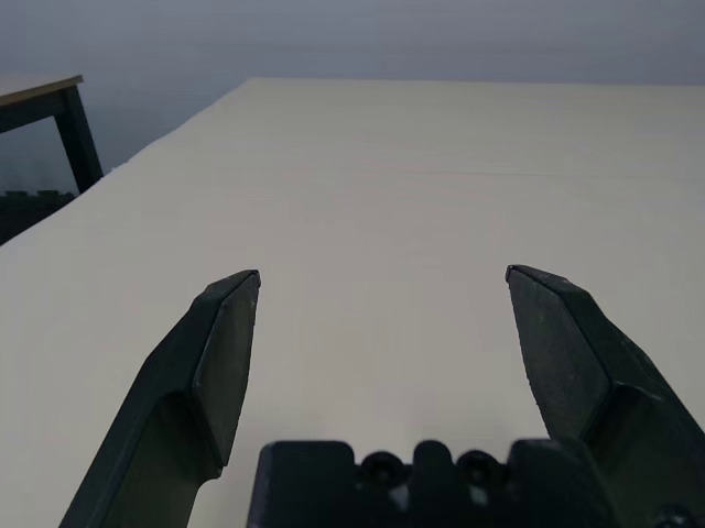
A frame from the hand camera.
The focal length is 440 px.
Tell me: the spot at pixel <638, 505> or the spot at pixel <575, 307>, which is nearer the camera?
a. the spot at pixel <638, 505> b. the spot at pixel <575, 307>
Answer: a.
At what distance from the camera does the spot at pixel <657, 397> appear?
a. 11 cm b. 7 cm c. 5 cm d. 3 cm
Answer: b.
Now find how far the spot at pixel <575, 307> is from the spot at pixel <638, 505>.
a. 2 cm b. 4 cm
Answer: b.
